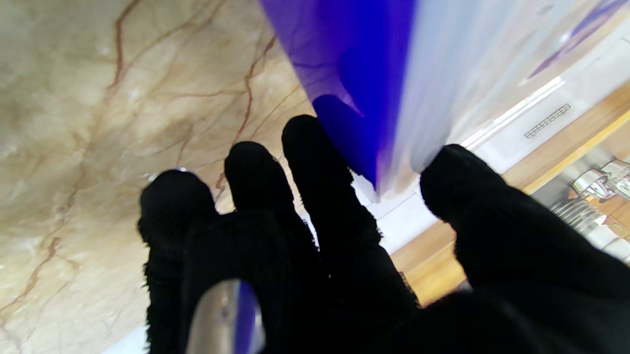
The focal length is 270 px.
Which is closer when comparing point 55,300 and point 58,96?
point 58,96

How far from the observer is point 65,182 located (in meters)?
0.11

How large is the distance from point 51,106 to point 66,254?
0.11m

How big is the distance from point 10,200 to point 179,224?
3.21 inches

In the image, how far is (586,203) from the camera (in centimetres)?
34.2

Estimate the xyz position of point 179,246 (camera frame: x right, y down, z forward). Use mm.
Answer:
(-39, 20, 77)

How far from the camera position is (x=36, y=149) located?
91 millimetres

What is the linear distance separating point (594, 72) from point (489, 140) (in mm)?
188

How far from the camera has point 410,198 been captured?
40.2 centimetres

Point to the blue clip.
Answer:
(361, 74)

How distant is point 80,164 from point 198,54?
0.07 meters

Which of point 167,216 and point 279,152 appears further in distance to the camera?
point 279,152

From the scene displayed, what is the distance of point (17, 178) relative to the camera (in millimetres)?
96

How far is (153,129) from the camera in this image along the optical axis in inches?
4.48

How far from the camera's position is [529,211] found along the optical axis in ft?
0.22

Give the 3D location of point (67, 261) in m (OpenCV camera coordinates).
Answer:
(-0.146, 0.050, 0.156)

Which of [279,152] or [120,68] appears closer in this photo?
[120,68]

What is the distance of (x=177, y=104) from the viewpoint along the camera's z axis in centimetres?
11.1
